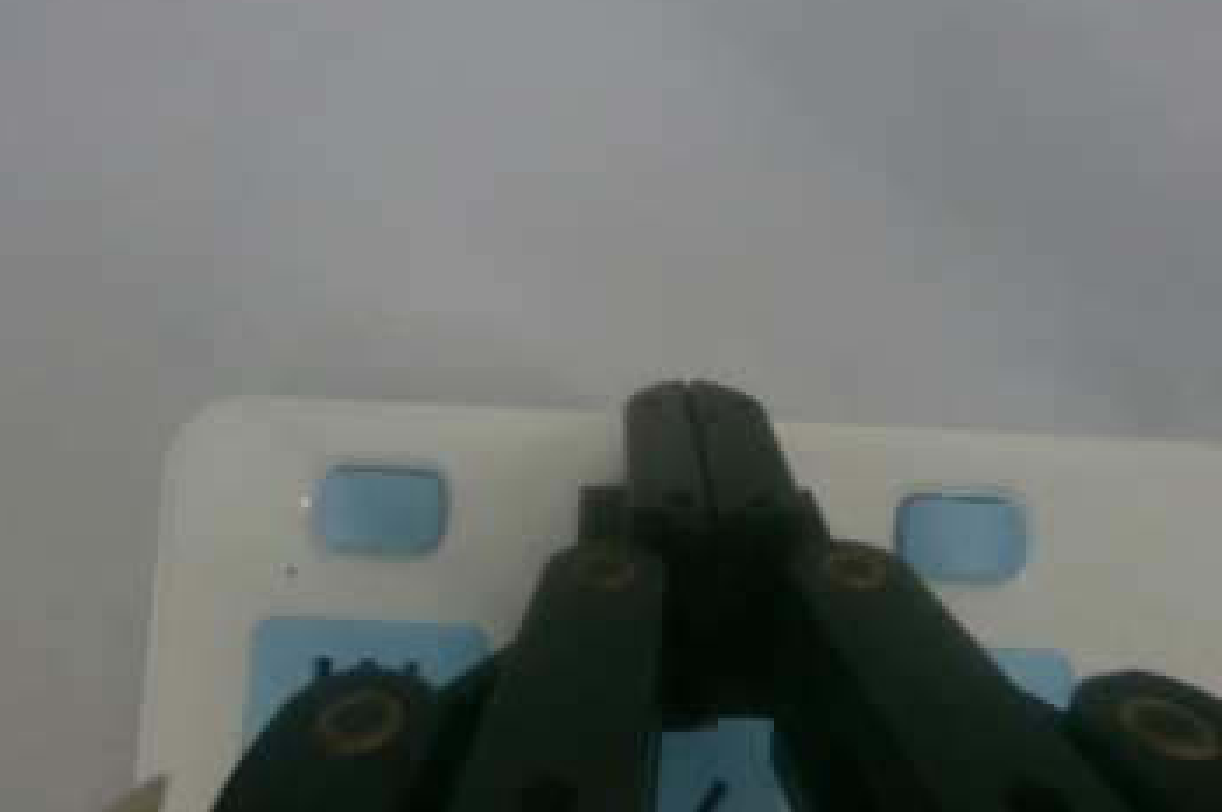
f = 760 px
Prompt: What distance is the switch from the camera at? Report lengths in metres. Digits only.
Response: 0.108

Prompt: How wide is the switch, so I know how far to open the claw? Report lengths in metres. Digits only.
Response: 0.012

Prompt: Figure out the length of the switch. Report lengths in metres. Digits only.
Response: 0.019

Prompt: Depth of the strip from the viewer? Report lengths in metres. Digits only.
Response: 0.112

